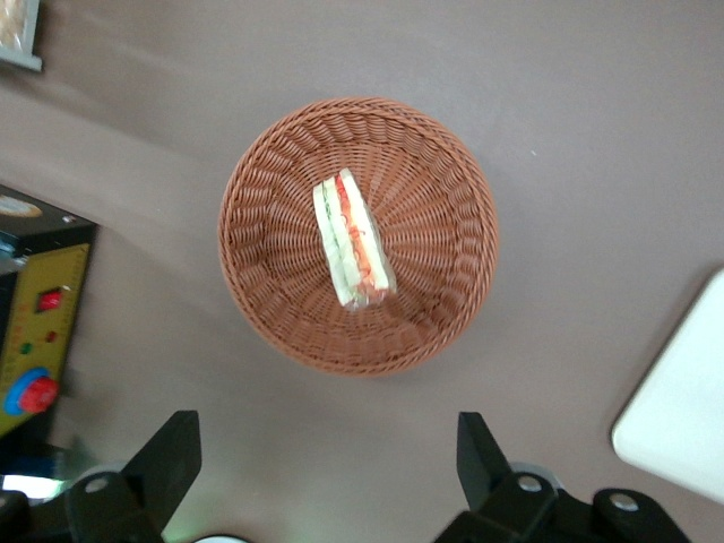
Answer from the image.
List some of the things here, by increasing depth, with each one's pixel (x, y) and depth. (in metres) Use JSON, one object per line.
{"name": "wrapped sandwich", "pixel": [361, 274], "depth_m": 0.396}
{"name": "yellow black control box", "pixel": [45, 248], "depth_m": 0.455}
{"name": "brown wicker basket", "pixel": [432, 205], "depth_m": 0.483}
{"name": "white rectangular board", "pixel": [672, 429], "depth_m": 0.527}

